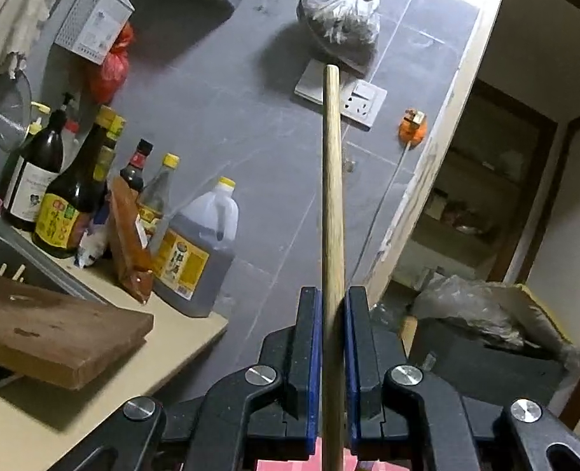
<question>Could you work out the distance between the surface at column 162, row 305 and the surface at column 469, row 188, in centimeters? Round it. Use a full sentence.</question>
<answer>The real-world distance between the surface at column 162, row 305 and the surface at column 469, row 188 is approximately 182 cm.</answer>
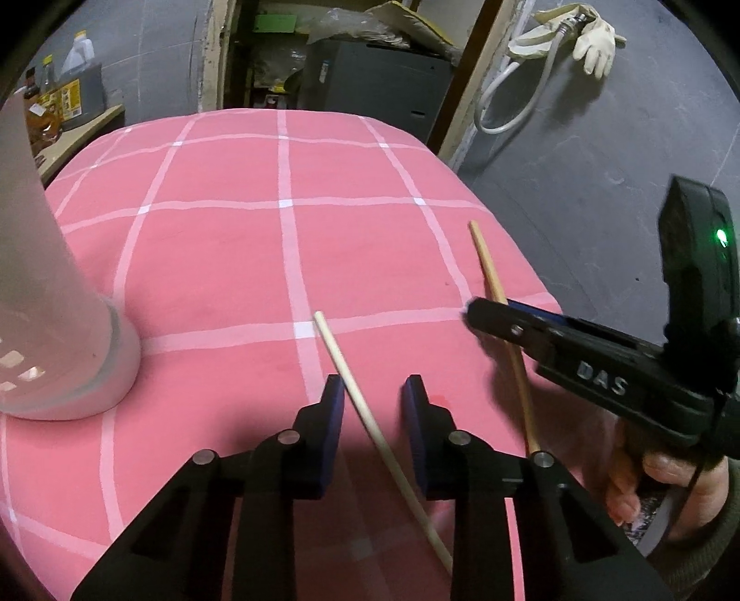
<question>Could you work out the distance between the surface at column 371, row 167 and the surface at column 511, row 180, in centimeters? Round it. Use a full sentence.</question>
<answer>The real-world distance between the surface at column 371, row 167 and the surface at column 511, row 180 is approximately 69 cm.</answer>
